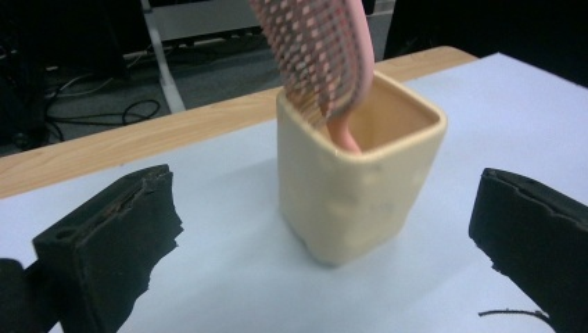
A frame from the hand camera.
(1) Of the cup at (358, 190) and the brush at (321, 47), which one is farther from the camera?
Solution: the cup
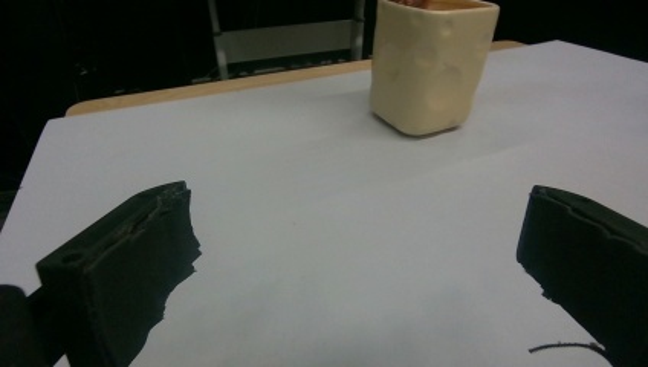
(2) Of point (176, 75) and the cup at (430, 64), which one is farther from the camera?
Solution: point (176, 75)
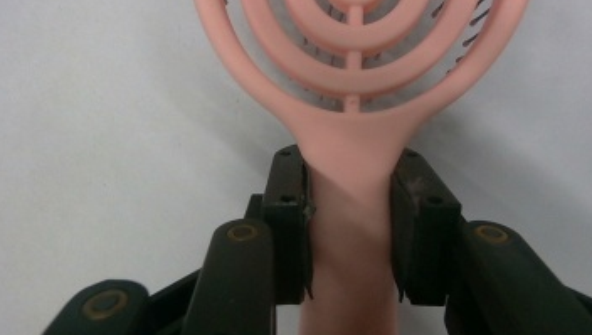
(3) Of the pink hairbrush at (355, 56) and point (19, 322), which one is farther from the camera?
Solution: point (19, 322)
